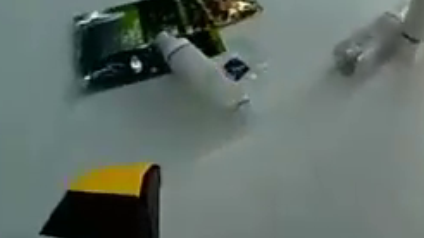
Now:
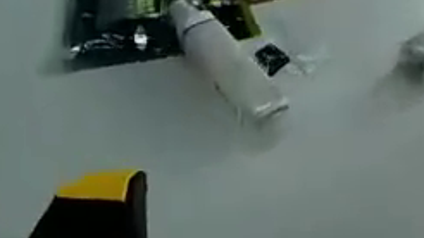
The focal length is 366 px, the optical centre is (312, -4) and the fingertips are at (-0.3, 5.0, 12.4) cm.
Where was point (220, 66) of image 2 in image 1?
[199, 78]
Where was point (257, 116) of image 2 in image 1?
[226, 111]
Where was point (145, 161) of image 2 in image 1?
[152, 160]
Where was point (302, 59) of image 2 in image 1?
[258, 66]
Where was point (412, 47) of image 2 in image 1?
[344, 48]
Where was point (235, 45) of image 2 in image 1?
[208, 62]
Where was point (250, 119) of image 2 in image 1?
[224, 116]
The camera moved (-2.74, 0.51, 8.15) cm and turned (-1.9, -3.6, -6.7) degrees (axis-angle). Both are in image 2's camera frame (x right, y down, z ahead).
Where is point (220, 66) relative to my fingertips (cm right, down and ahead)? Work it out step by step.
In image 1: (199, 78)
Lens distortion: too large to triangulate
Depth ≈ 22.2 cm
Right of the camera ≈ -5.8 cm
Down from the camera ≈ 4.4 cm
Offset = (right, down, depth) − fingertips = (-5.8, 4.4, 22.2) − (-0.3, 5.0, 12.4) = (-5.5, -0.6, 9.8) cm
Between the fingers? no
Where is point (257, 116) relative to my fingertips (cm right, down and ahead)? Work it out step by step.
In image 1: (226, 111)
Lens distortion: too large to triangulate
Depth ≈ 20.3 cm
Right of the camera ≈ -3.2 cm
Down from the camera ≈ 7.0 cm
Offset = (right, down, depth) − fingertips = (-3.2, 7.0, 20.3) − (-0.3, 5.0, 12.4) = (-2.9, 2.0, 7.9) cm
Between the fingers? no
